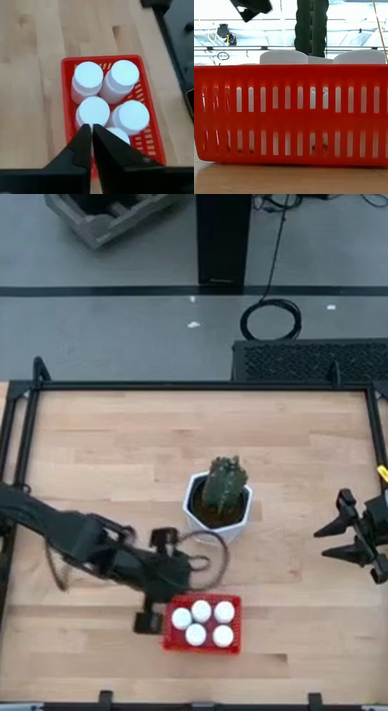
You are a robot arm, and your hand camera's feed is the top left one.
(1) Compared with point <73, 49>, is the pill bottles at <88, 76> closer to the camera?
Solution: Yep
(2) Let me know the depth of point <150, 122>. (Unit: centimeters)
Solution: Around 23 cm
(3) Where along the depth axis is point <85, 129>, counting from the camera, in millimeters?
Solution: Around 95 mm
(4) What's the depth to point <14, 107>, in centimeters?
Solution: Around 26 cm
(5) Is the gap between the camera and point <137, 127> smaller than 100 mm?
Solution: Nope
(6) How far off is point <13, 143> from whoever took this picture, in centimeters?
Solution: Around 24 cm
